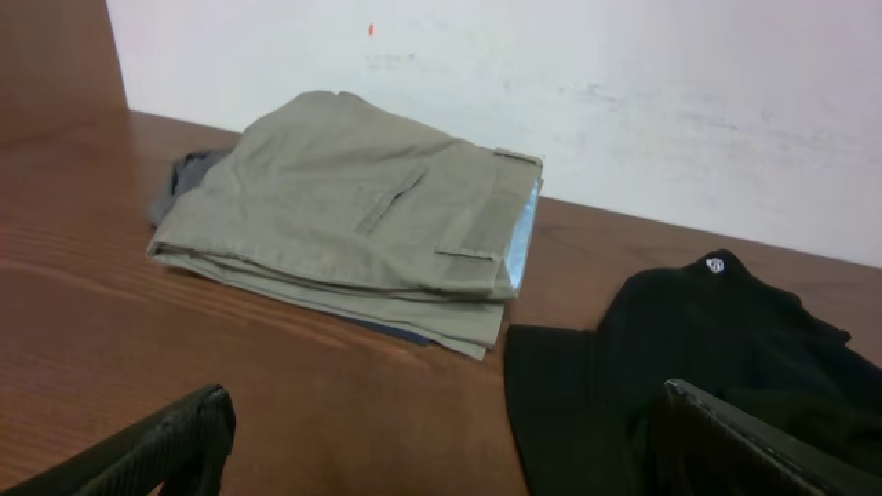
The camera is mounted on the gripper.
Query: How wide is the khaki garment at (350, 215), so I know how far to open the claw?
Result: 26.1 cm
